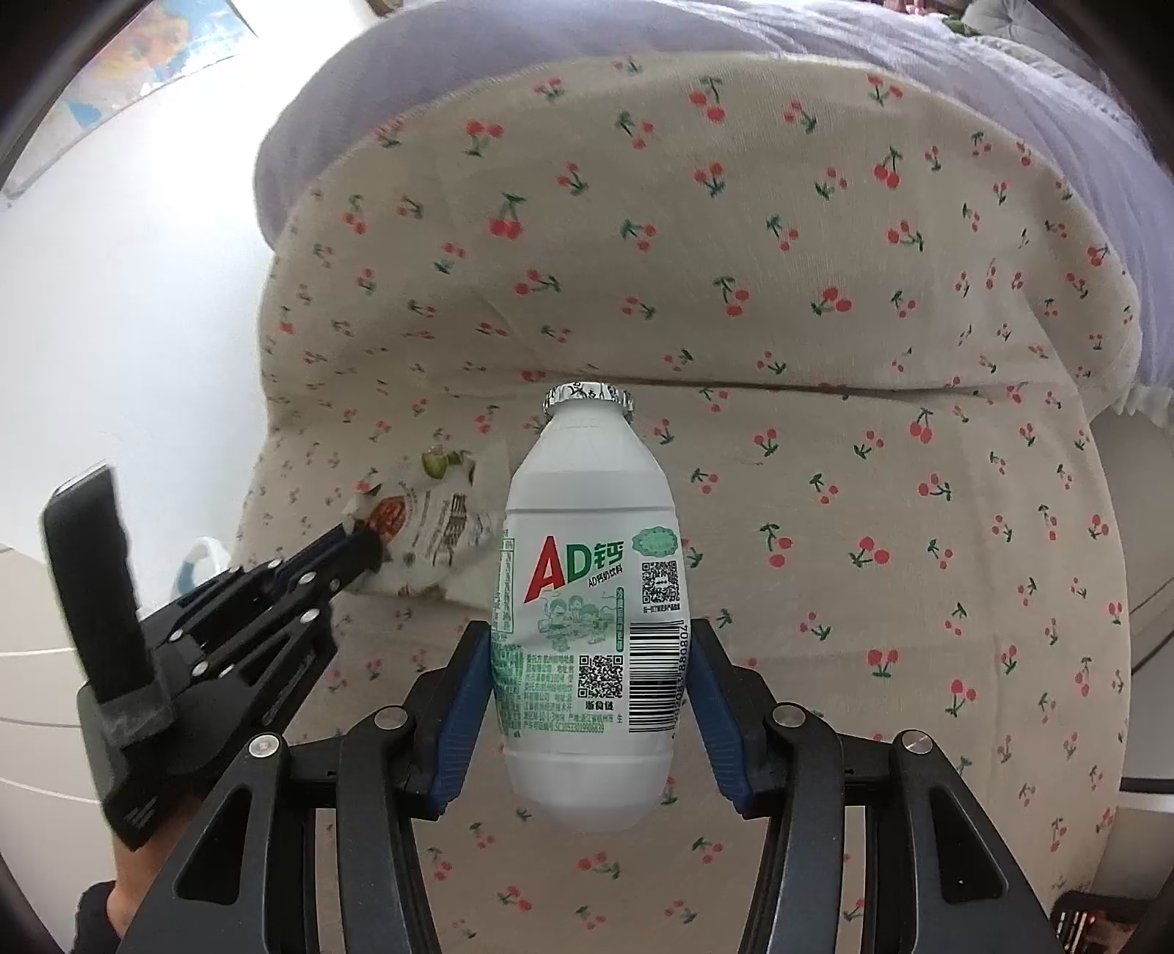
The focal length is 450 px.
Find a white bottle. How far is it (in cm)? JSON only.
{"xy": [593, 604], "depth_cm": 9.8}
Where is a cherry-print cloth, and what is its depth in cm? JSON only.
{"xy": [866, 323], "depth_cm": 14.9}
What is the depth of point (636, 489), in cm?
10.5
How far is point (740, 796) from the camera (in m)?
0.062
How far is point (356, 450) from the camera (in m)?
0.268
